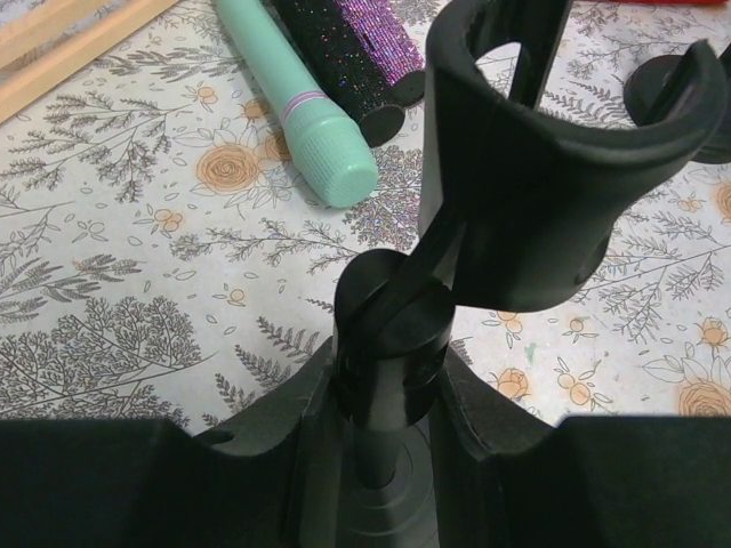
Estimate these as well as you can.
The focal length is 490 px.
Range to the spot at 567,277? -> That's 0.083 m.
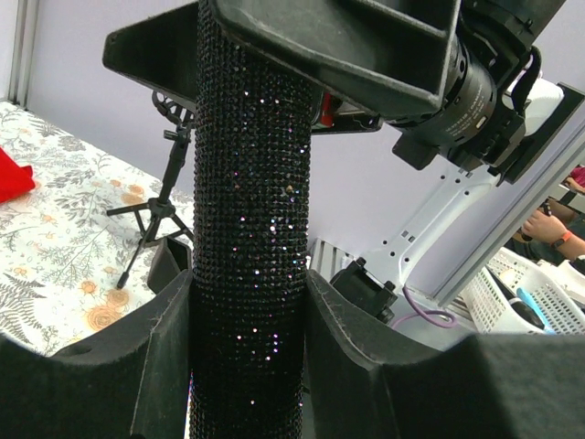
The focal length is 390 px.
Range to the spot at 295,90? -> That's 0.117 m.
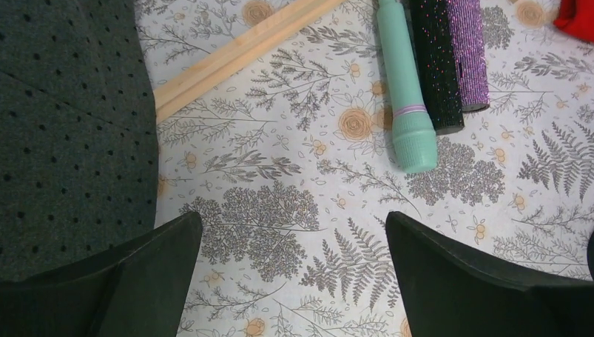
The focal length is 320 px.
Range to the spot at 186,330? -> That's 0.322 m.
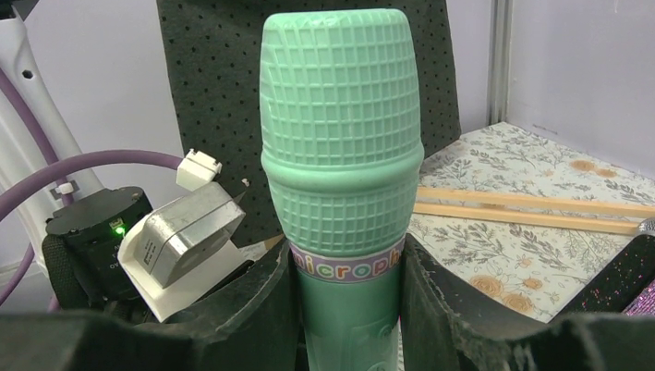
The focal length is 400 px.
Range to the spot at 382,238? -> That's 0.105 m.
